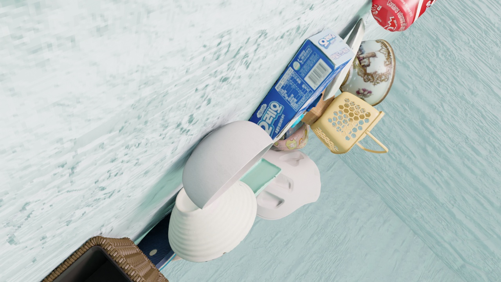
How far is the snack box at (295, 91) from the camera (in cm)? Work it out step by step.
Opposite edges: (340, 37), (261, 128)
Actual size parallel to the image plane ≈ 18.4 cm
Size in the image = √((340 - 261)² + (128 - 37)²) = 121 px
Focal length ≈ 360 px
Distance = focal length · actual size / size in the image = 360 · 18.4 / 121 = 54.7 cm
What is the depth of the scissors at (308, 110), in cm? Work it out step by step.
Opposite edges: (290, 126), (322, 95)
Actual size parallel to the image plane ≈ 9.1 cm
Size in the image = √((322 - 290)² + (126 - 95)²) = 45 px
Distance = focal length · actual size / size in the image = 360 · 9.1 / 45 = 72.8 cm
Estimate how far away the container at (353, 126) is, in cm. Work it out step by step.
Opposite edges: (310, 125), (387, 151)
Actual size parallel to the image plane ≈ 19.7 cm
Size in the image = √((387 - 310)² + (151 - 125)²) = 81 px
Distance = focal length · actual size / size in the image = 360 · 19.7 / 81 = 87.6 cm
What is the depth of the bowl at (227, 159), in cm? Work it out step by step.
Opposite edges: (187, 195), (259, 126)
Actual size parallel to the image plane ≈ 13.3 cm
Size in the image = √((259 - 187)² + (195 - 126)²) = 100 px
Distance = focal length · actual size / size in the image = 360 · 13.3 / 100 = 47.9 cm
